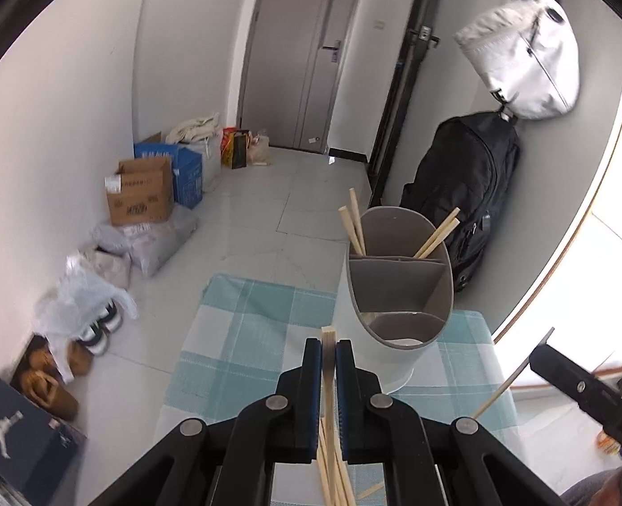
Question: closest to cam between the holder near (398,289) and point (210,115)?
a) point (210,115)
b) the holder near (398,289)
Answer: b

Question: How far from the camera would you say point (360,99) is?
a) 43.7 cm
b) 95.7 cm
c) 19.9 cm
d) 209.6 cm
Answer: d

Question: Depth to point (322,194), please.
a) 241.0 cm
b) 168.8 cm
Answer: b

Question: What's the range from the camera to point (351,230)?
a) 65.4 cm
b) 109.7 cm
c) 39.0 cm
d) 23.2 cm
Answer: d

